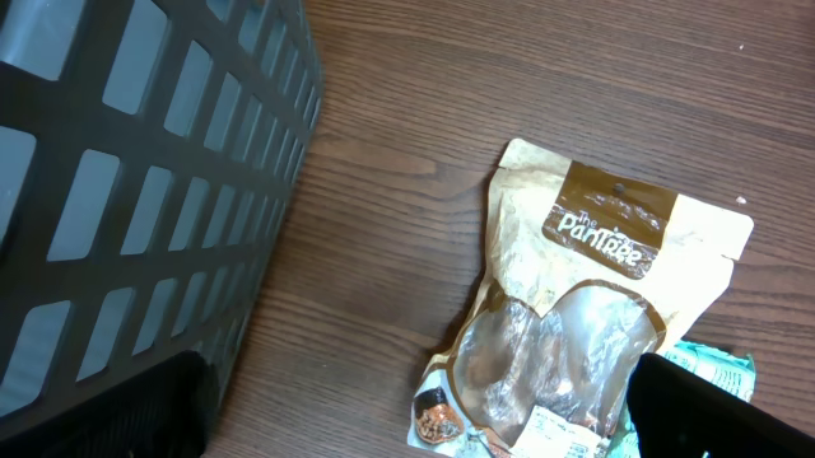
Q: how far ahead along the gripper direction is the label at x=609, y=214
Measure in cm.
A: 17.0 centimeters
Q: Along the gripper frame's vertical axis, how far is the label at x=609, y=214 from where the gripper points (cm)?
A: 3.4 centimeters down
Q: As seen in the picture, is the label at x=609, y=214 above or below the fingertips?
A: above
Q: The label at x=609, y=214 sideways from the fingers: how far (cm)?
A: 12.8 centimeters to the right
